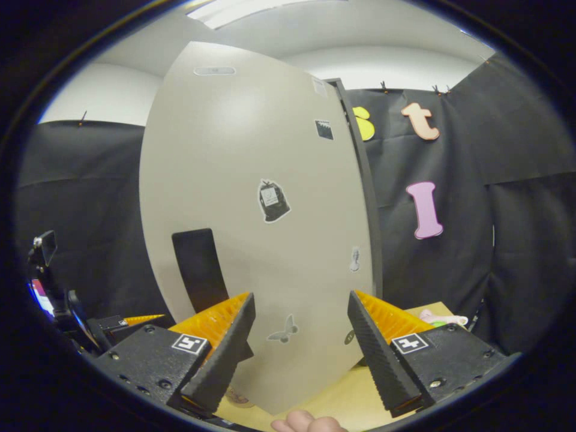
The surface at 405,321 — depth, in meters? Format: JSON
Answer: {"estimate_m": 0.08}
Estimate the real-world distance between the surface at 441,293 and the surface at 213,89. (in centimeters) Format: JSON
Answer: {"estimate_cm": 111}
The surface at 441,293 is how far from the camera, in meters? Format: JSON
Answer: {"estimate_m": 0.63}
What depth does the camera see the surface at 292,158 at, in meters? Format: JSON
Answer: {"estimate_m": 0.23}
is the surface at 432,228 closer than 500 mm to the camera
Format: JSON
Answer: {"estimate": false}
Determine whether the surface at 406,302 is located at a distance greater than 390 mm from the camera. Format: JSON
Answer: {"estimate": true}
